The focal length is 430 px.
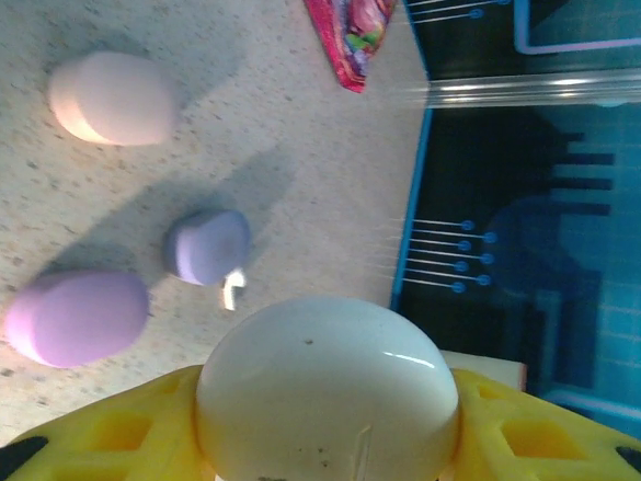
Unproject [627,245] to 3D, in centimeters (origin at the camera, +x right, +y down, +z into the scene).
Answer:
(46.2, 0.8, 63.3)

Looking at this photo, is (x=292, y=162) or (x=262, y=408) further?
(x=292, y=162)

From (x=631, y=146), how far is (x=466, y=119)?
267 millimetres

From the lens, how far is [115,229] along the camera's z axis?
0.733 feet

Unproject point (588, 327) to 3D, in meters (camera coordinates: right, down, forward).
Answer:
(0.397, 0.128, 0.623)

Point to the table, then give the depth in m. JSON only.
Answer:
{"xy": [300, 121], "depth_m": 0.381}

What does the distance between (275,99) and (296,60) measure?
0.048 metres

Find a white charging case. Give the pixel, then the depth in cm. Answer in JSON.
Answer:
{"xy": [329, 384], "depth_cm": 6.9}

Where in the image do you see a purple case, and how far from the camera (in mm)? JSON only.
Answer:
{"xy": [77, 316], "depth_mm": 181}

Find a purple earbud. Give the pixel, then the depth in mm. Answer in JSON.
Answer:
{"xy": [207, 248], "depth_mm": 251}

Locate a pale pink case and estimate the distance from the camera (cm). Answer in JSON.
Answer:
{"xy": [114, 96], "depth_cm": 18.8}

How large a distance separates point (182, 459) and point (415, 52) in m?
0.712

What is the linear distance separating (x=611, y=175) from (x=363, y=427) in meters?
0.765

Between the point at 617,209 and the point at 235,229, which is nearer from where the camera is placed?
the point at 235,229

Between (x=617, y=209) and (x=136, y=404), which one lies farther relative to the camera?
(x=617, y=209)

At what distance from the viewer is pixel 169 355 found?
26.6 centimetres

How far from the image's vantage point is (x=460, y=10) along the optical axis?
0.638 metres

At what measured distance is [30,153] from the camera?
18.2cm

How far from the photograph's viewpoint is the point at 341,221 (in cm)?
48.1

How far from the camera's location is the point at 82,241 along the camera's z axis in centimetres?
20.8

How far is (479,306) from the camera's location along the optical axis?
693 mm

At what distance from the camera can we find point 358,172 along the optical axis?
513 mm
